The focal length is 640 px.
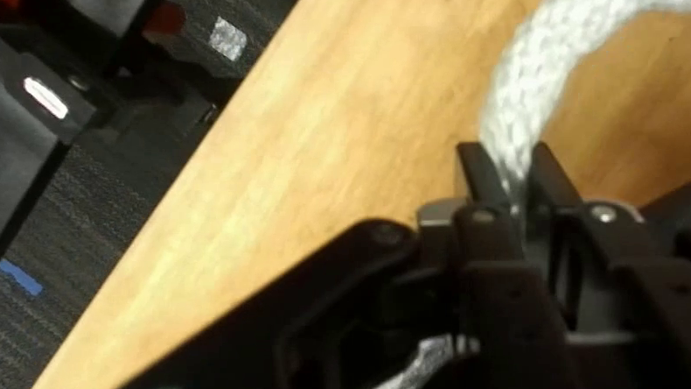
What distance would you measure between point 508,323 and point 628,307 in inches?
0.94

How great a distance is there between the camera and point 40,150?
0.327 metres

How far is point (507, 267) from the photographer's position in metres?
0.101

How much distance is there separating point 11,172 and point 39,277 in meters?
1.149

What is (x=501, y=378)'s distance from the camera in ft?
0.252

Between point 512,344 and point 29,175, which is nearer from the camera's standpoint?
point 512,344

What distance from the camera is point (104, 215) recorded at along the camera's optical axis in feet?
4.338

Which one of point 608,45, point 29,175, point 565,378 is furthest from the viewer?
point 29,175

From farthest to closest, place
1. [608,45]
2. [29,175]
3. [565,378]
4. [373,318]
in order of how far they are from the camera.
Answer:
[29,175] → [608,45] → [373,318] → [565,378]

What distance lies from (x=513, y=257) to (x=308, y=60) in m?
0.197

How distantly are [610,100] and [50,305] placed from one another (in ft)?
4.426

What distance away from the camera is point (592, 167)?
26.2cm

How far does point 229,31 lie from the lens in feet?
3.860

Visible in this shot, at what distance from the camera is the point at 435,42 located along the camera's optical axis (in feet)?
0.890

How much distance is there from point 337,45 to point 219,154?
74 millimetres

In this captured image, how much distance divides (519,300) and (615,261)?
23mm

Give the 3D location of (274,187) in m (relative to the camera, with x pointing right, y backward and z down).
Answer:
(-0.032, -0.297, -0.003)

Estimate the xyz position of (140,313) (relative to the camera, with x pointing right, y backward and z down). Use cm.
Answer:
(-9.7, -32.2, 5.6)

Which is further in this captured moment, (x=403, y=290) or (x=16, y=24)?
(x=16, y=24)

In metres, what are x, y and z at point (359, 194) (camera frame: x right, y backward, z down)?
(0.006, -0.286, 0.000)

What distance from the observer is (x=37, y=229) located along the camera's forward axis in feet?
4.463

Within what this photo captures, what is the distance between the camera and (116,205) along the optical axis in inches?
51.69

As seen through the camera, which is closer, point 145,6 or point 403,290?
point 403,290
